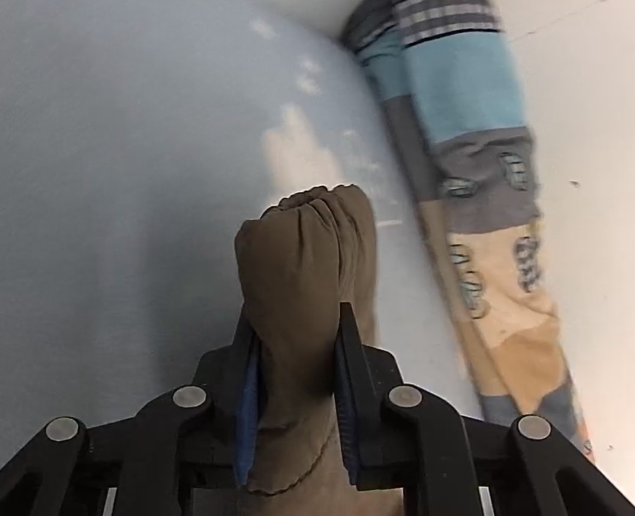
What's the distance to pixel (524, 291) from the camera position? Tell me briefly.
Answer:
Measured from the camera, pixel (524, 291) is 0.477 m away.
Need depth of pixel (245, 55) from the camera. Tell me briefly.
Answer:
Pixel (245, 55) appears at a camera distance of 0.287 m.
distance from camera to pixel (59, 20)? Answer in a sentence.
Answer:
In this image, the depth of pixel (59, 20) is roughly 0.148 m.
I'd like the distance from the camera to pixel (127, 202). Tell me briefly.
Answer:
The picture puts pixel (127, 202) at a depth of 0.166 m.
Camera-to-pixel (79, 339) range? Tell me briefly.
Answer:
Pixel (79, 339) sits 0.130 m from the camera.
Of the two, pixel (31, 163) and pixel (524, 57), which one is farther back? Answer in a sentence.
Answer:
Comparing pixel (524, 57) and pixel (31, 163), the more distant object is pixel (524, 57).
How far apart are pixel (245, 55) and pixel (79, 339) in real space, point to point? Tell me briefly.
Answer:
From pixel (245, 55) to pixel (79, 339) it is 0.241 m.
